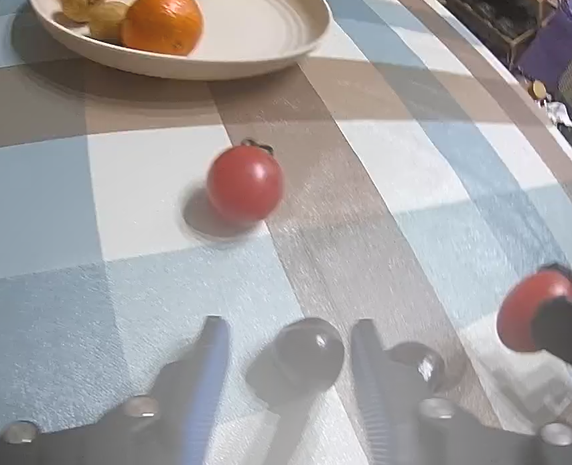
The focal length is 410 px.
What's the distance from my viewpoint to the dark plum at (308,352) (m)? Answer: 0.120 m
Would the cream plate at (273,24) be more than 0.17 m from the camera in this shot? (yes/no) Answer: yes
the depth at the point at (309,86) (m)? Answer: 0.238 m
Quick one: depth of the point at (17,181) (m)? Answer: 0.142 m
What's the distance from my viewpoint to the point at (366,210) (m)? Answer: 0.194 m
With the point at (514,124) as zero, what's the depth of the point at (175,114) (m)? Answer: -0.126 m
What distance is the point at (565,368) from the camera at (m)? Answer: 0.178 m
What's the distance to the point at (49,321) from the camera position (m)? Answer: 0.119 m
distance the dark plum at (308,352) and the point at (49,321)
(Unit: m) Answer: 0.085 m
